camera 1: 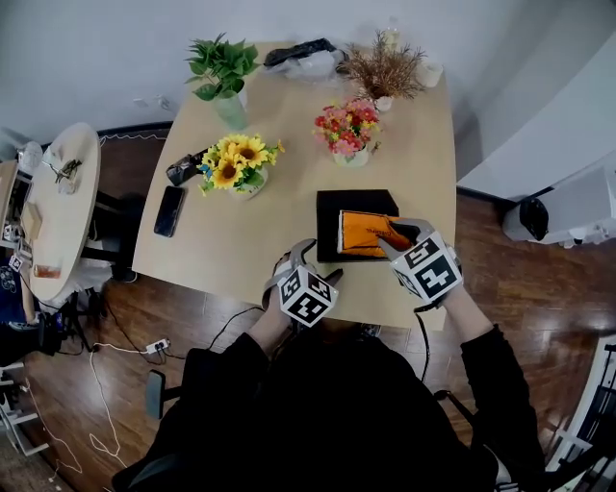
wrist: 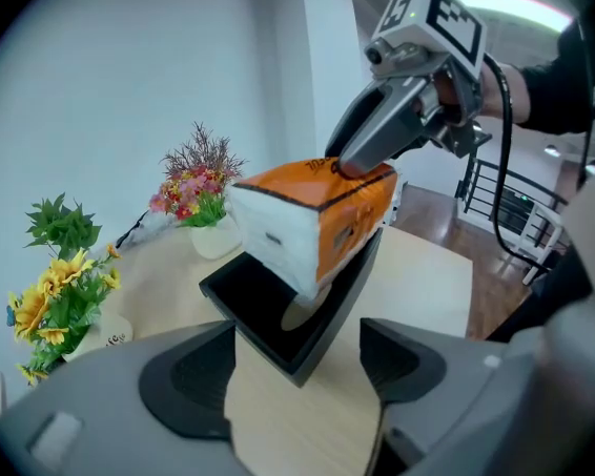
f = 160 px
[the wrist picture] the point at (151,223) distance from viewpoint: 0.478 m
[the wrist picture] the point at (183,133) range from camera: 0.602 m
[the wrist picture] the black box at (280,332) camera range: 0.188 m
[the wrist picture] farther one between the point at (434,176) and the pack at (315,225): The point at (434,176)
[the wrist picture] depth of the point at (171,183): 0.254 m
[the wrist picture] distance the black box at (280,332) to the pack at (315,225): 0.163 m
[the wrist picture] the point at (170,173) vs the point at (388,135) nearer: The point at (388,135)
